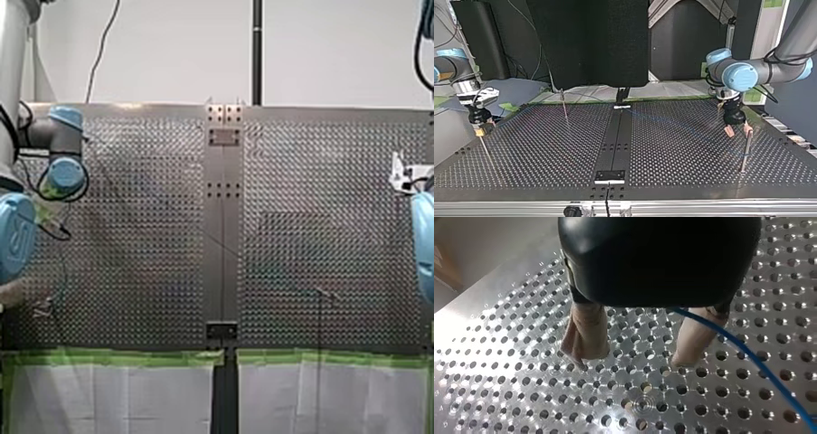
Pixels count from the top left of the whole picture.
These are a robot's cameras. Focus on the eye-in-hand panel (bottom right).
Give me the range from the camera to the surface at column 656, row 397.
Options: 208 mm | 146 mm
208 mm
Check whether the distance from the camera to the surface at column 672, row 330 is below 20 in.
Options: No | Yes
Yes
